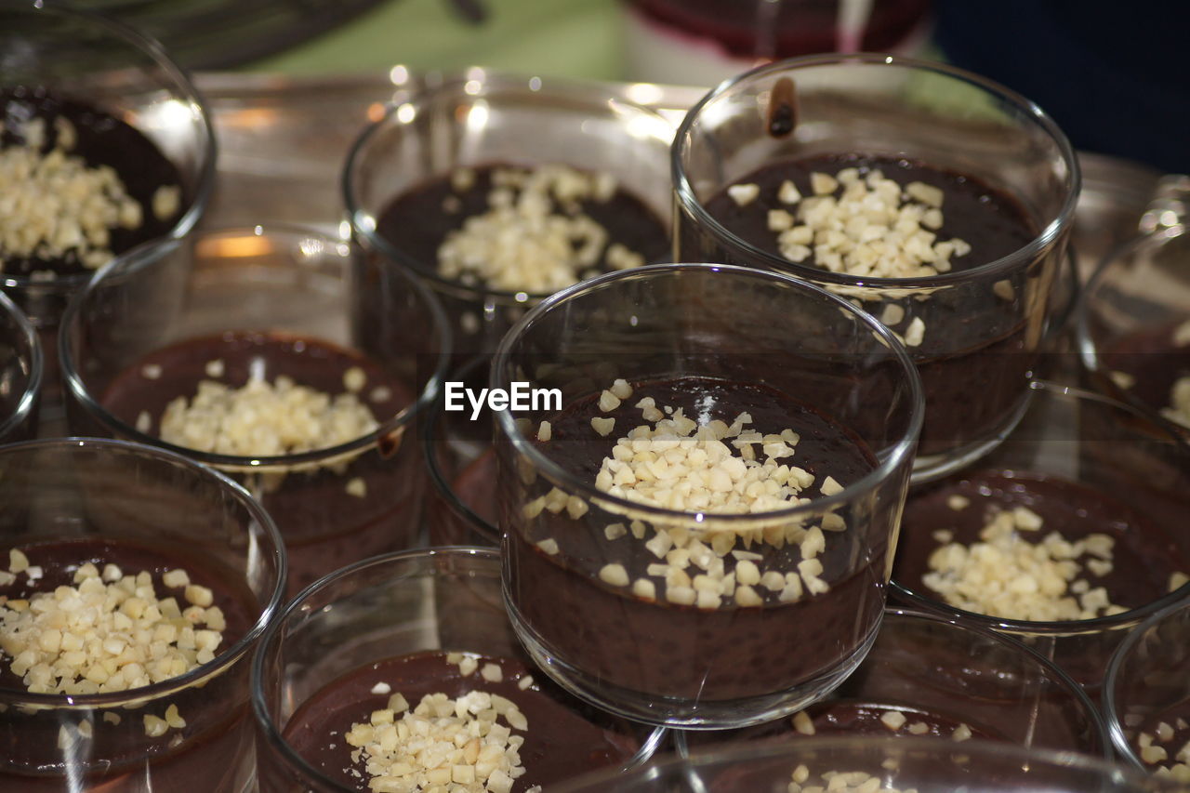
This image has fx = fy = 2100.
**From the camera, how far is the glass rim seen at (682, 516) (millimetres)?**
Approx. 363 mm.

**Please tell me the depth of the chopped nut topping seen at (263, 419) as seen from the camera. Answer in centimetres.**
Approx. 51.4 cm.

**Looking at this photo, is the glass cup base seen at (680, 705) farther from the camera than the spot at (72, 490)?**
No.

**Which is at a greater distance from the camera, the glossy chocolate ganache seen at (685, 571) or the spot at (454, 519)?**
The spot at (454, 519).

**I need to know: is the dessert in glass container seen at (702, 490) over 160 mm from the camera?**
Yes.

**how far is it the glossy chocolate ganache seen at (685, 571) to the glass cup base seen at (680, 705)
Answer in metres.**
Approx. 0.032 m.

